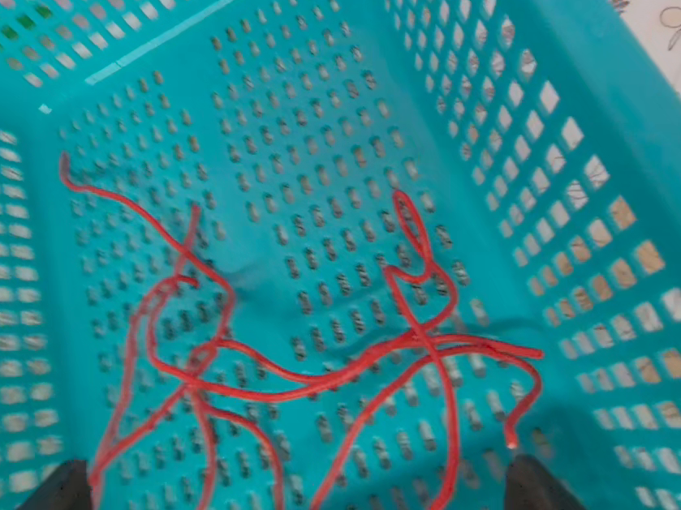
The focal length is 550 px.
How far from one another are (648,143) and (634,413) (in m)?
0.08

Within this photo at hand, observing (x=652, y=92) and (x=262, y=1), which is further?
(x=262, y=1)

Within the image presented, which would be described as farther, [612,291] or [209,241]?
[209,241]

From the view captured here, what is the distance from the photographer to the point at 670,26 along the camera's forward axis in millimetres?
220

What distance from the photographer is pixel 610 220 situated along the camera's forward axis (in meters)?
0.14

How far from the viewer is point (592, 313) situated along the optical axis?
0.16 metres

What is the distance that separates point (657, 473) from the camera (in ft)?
0.55

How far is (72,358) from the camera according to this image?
9.87 inches

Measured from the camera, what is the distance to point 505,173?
182 millimetres

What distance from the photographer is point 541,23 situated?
12.7 cm

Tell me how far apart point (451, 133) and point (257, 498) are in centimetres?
15.4

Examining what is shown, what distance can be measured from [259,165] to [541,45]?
147 mm

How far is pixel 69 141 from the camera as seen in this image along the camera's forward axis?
279 mm

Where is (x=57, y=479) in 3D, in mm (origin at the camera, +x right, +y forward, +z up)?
(-45, 87, -32)

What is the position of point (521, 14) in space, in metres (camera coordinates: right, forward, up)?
(0.044, 0.133, 0.057)

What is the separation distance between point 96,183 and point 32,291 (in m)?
0.06

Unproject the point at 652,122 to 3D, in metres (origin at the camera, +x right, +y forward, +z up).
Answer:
(0.063, 0.115, 0.026)

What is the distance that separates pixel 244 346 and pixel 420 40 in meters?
0.14

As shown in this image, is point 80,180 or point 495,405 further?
point 80,180

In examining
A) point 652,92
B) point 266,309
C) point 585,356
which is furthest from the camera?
point 266,309

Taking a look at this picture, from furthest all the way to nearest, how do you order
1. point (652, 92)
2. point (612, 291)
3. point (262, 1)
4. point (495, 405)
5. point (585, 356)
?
point (262, 1) > point (495, 405) > point (585, 356) > point (612, 291) > point (652, 92)

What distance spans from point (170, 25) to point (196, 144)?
0.211 feet

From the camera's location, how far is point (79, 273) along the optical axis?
0.26 meters
